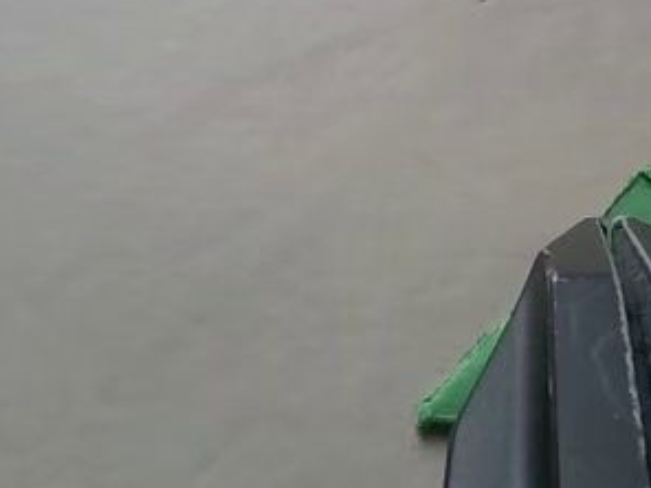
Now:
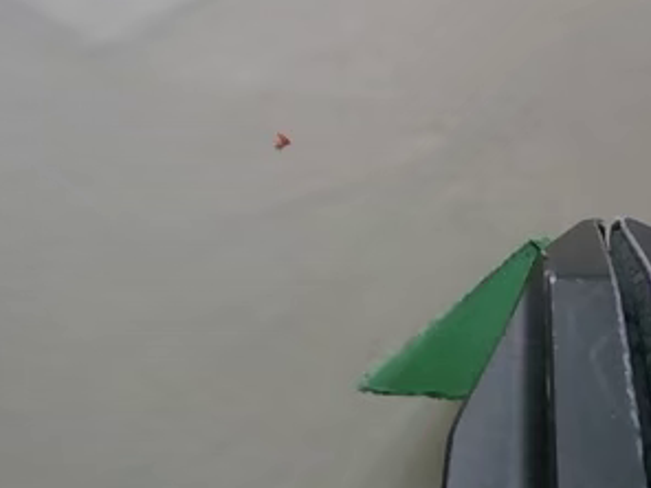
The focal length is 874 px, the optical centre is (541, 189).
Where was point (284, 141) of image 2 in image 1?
out of view
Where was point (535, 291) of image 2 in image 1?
on the gripper
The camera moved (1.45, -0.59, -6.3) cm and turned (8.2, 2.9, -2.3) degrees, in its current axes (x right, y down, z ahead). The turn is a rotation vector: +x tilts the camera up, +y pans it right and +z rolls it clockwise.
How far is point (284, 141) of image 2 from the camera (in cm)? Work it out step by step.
Same point in image 1: out of view, so can't triangulate
Depth ≈ 18.4 cm
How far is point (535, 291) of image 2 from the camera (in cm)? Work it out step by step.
Same point in image 1: it moves with the camera, so can't triangulate
Depth ≈ 7.7 cm
